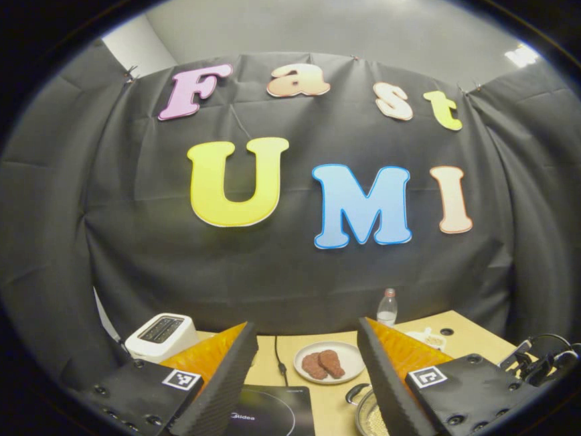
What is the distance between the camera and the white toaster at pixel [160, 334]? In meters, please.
Roughly 0.363 meters
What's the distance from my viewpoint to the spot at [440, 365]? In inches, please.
Roughly 2.2 inches
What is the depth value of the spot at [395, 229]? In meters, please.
Roughly 0.630 meters
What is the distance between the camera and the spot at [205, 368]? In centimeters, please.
Roughly 7.8 centimeters
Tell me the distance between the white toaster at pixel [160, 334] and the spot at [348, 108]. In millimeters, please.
Roughly 980 millimeters
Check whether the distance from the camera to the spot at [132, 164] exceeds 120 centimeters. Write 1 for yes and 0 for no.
0
